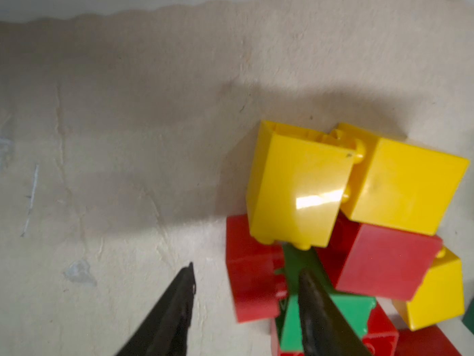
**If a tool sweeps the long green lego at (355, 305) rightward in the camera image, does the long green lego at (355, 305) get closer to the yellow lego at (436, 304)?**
yes

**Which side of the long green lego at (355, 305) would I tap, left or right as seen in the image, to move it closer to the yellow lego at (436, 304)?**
left

